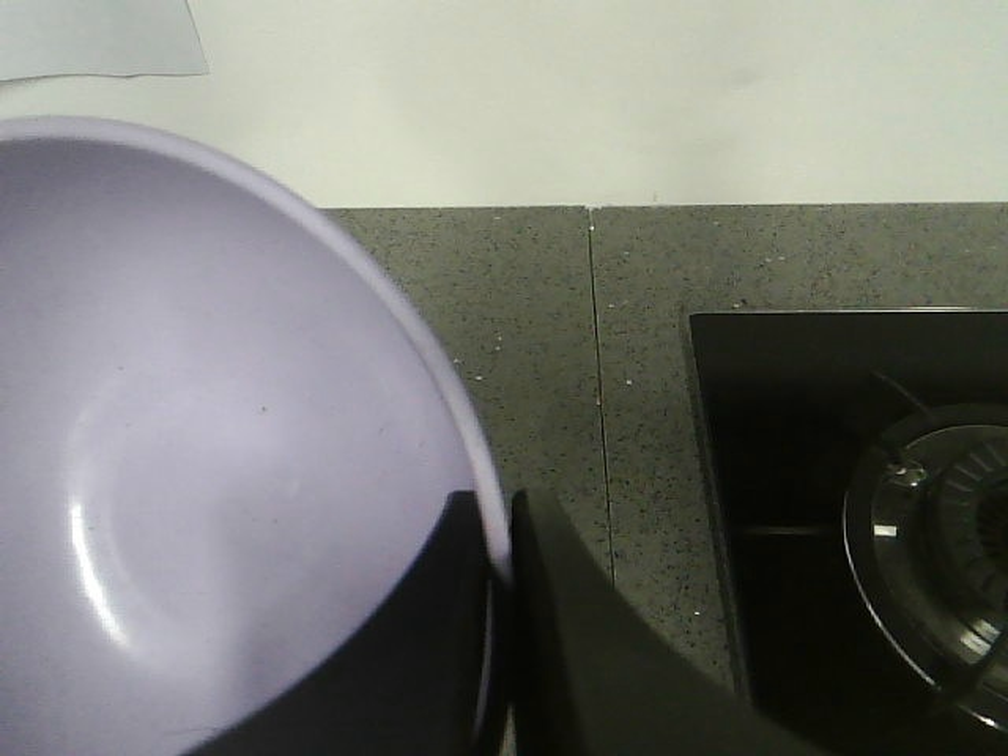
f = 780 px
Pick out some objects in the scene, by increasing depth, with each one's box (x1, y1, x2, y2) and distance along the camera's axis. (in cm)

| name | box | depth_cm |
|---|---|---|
| black gas stove | [690, 310, 1008, 756] | 42.3 |
| white paper | [0, 0, 206, 80] | 46.4 |

